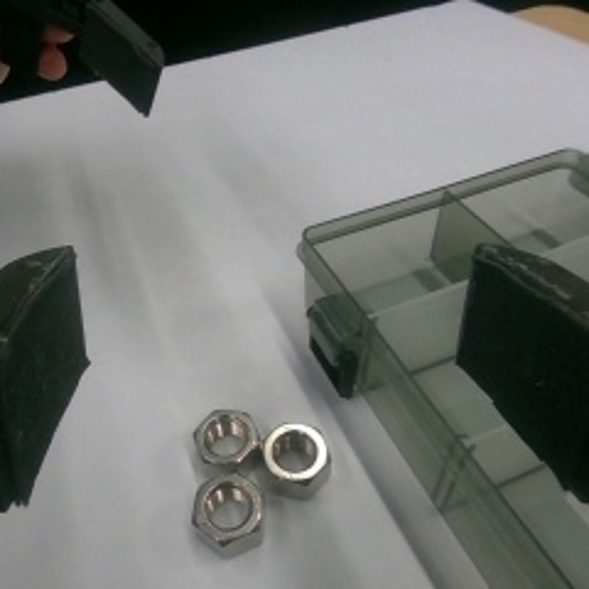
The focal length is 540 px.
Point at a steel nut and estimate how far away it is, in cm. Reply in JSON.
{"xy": [227, 438], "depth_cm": 18.9}
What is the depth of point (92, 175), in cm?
32.0
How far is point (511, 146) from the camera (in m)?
0.311
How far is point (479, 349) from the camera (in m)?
0.097
